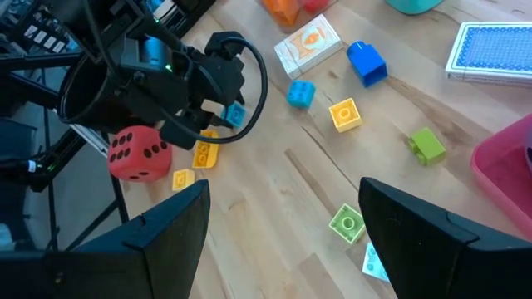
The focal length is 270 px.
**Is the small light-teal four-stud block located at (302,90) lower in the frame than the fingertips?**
No.

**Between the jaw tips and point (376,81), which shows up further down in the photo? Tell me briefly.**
The jaw tips are further down in the photo.

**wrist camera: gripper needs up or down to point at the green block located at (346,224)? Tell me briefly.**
Down, in the camera frame.

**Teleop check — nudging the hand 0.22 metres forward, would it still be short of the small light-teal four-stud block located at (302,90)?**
yes

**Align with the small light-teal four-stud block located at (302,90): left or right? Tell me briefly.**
Confirmed: right.

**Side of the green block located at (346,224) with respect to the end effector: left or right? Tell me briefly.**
Right, no doubt.

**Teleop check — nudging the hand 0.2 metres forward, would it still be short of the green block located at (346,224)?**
no

